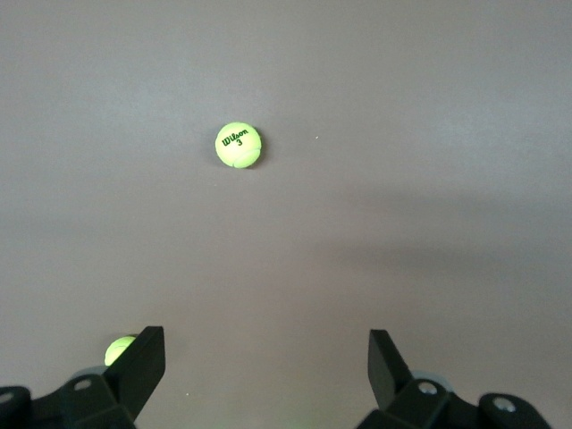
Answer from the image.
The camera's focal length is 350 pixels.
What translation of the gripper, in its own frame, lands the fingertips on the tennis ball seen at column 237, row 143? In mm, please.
Go 65mm to the left, 141mm up and 352mm forward.
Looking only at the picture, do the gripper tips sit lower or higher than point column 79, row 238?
In the picture, the gripper tips appear lower than point column 79, row 238.
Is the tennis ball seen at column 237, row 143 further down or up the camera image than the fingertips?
In the camera image, the tennis ball seen at column 237, row 143 appears further up.
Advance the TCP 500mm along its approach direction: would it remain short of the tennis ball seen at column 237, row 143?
No.
